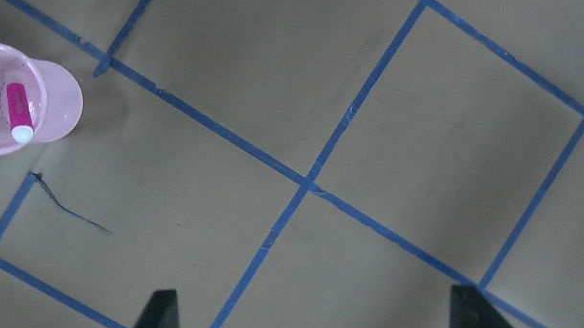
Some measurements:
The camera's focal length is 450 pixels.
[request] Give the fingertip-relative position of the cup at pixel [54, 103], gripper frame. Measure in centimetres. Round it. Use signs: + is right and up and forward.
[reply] [-21, 6, 23]
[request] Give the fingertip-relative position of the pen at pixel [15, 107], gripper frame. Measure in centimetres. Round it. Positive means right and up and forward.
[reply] [-23, 6, 22]
